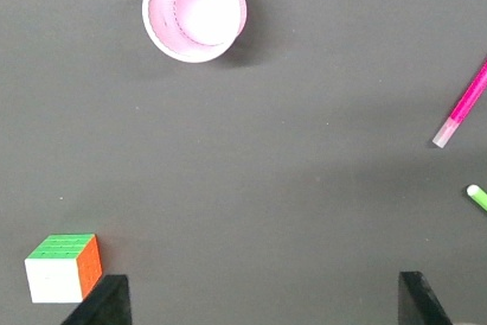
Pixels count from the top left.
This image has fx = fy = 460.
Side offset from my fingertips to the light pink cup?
Left: 10.3 centimetres.
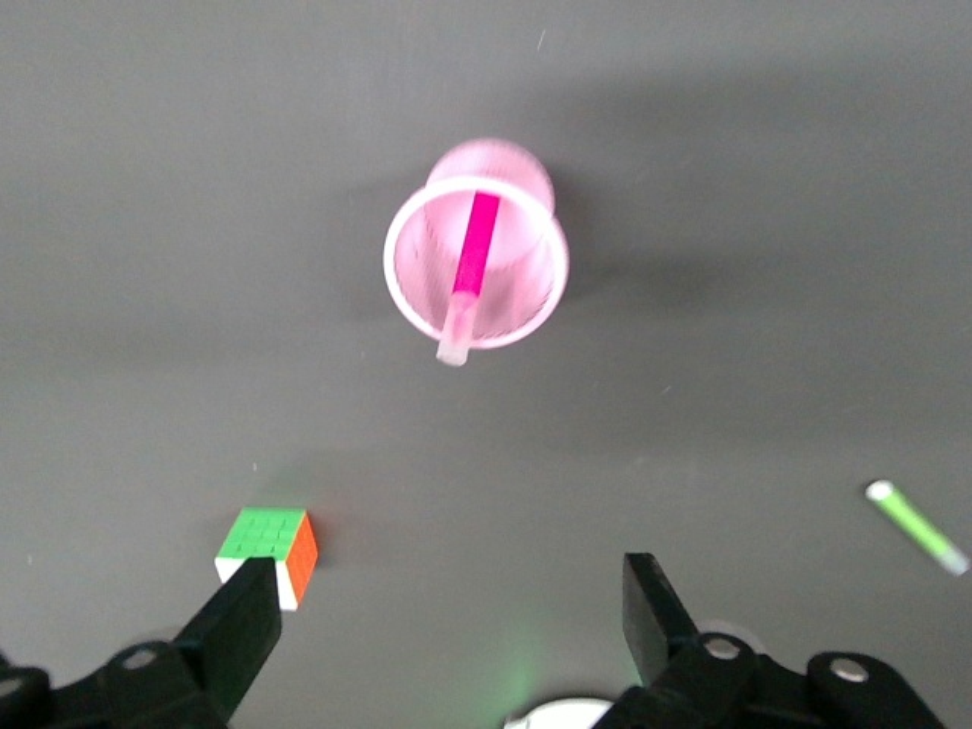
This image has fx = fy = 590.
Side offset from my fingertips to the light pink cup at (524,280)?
Right: 3.0 centimetres.
